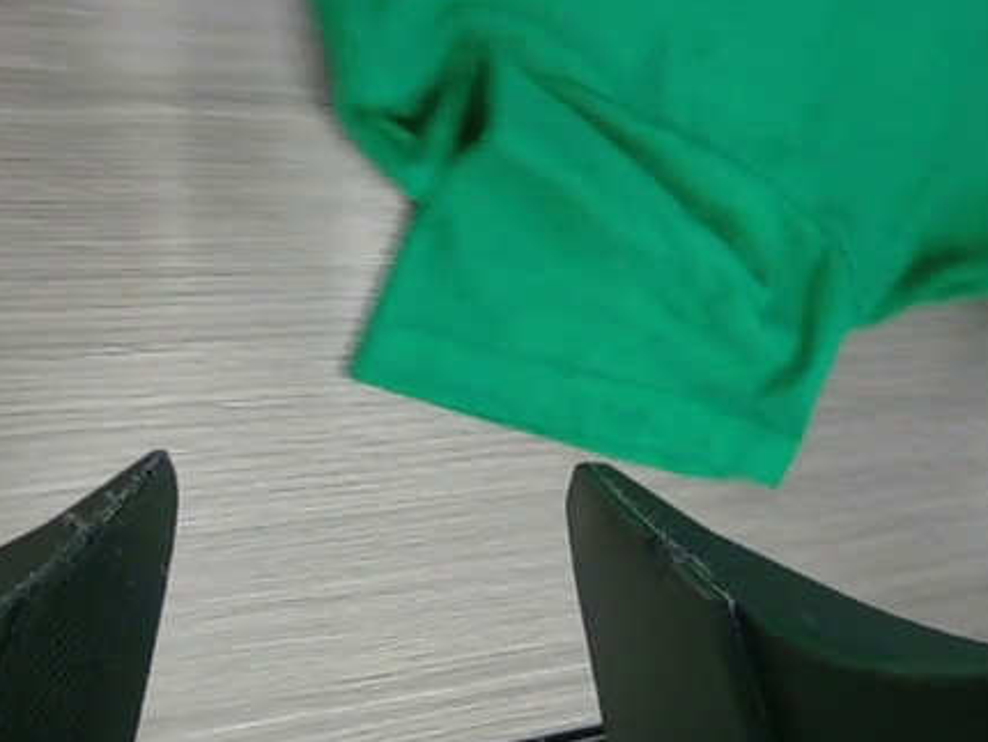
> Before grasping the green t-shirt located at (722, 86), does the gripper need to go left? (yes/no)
No.
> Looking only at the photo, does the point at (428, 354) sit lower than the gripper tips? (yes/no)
No.
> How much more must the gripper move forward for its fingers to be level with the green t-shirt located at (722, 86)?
Roughly 16.4 centimetres ahead of the tips.
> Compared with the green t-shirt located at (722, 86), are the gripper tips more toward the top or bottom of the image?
The gripper tips are closer to the bottom edge than the green t-shirt located at (722, 86).
